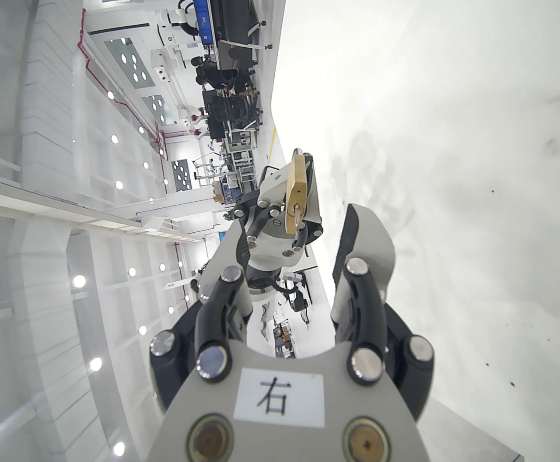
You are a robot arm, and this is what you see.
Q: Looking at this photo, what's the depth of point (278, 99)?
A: About 18.7 in.
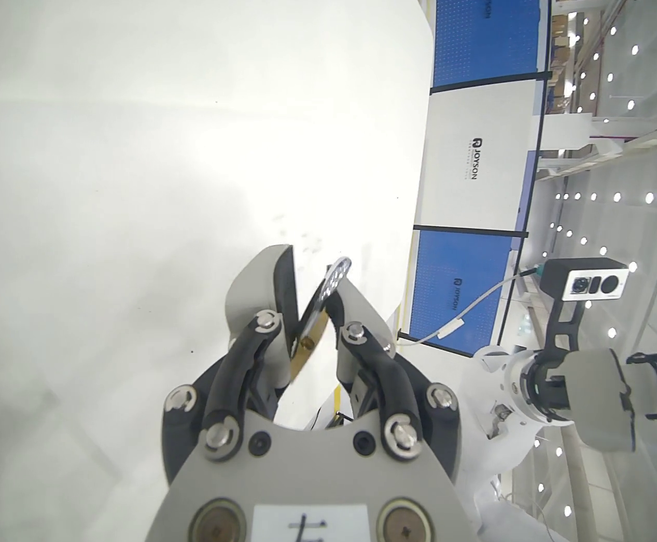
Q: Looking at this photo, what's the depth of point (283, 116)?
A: About 7.0 in.
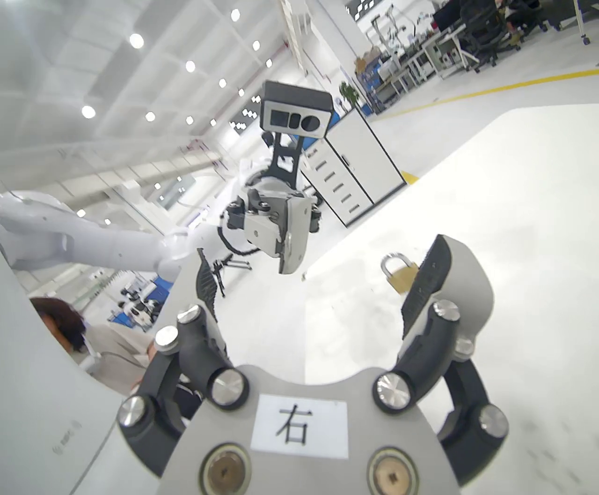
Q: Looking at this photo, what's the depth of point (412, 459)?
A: About 2.0 in.
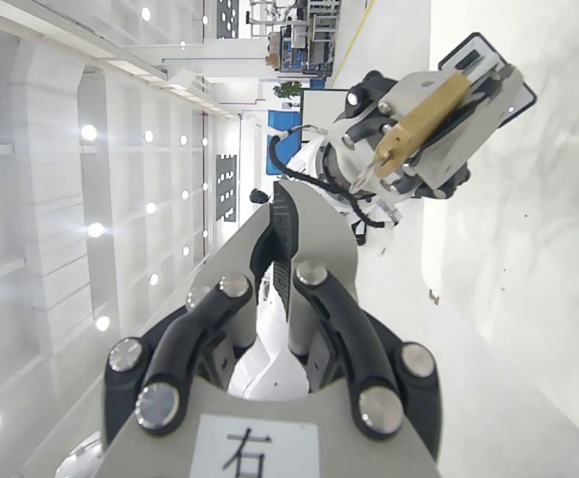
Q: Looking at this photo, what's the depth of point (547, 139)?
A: About 12.4 in.
